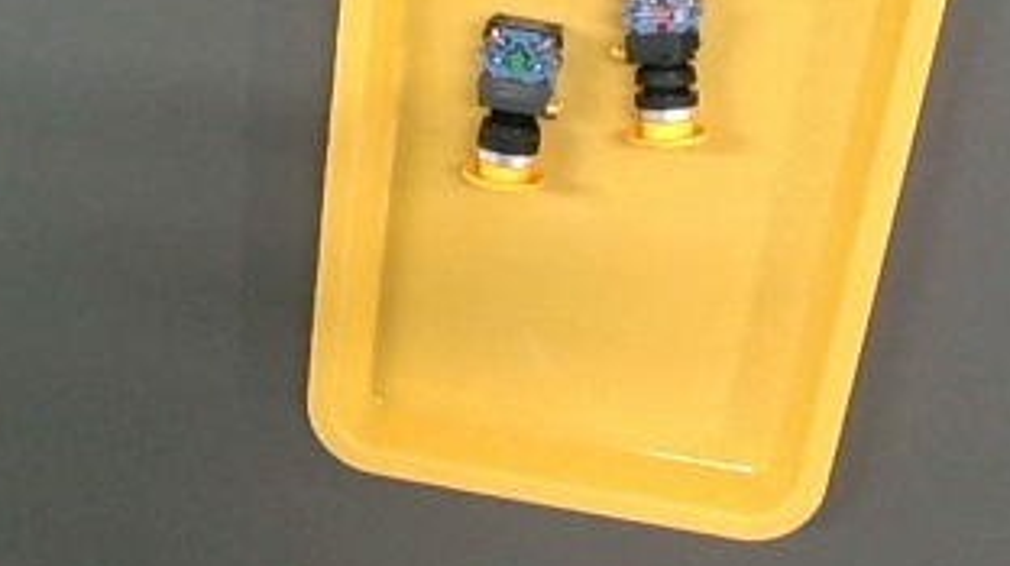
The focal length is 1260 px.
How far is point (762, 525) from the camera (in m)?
0.642
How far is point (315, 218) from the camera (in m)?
0.636
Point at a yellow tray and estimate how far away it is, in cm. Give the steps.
Pixel: (626, 341)
Edges: (333, 126), (887, 223)
Size in the image = √((887 − 333)² + (223 − 126)²) = 562 px
Real size ≈ 26.5 cm
Depth = focal length × real size / size in the image = 1260 × 26.5 / 562 = 59.4 cm
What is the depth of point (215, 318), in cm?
65.7
